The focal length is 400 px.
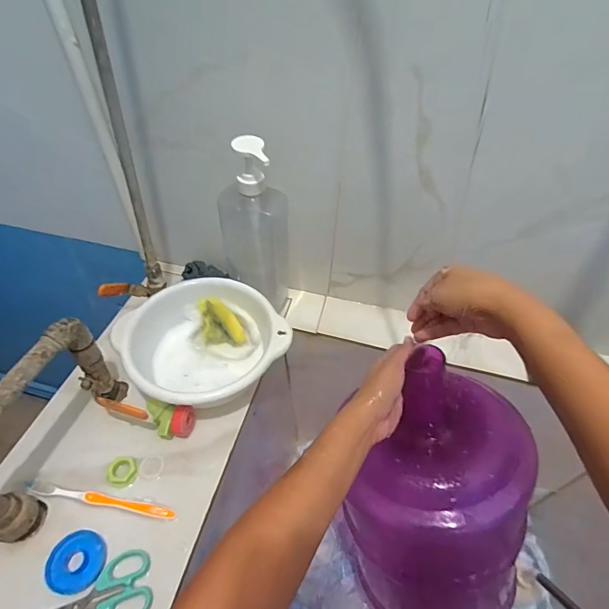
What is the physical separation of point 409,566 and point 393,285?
0.401m

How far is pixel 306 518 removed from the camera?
1.097ft

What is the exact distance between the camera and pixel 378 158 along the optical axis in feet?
1.627

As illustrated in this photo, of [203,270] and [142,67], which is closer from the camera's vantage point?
[142,67]

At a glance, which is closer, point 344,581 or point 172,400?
point 172,400

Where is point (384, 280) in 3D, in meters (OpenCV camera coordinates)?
(0.130, -0.039, 0.646)

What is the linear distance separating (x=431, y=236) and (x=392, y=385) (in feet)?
0.773

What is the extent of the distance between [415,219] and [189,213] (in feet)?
1.183

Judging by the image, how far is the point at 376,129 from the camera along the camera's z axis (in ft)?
1.560

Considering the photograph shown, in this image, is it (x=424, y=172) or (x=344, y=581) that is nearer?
(x=424, y=172)

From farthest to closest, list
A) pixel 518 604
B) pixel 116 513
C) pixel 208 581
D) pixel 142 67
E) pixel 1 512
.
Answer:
pixel 518 604
pixel 142 67
pixel 116 513
pixel 1 512
pixel 208 581

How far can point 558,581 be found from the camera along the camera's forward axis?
29.55 inches

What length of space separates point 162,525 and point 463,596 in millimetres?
404

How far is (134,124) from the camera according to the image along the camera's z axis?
1.826 ft

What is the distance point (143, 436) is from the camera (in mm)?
517

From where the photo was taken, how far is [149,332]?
0.571 m

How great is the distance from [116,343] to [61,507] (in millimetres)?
196

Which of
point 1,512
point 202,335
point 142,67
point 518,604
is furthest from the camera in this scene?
point 518,604

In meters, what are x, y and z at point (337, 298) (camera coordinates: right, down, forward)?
(0.058, -0.011, 0.688)

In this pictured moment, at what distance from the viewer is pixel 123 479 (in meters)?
0.475

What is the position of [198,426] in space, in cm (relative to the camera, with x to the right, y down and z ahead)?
(-14.3, 16.5, 53.5)

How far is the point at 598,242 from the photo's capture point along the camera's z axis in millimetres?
494

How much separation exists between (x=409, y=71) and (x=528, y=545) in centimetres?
85.1
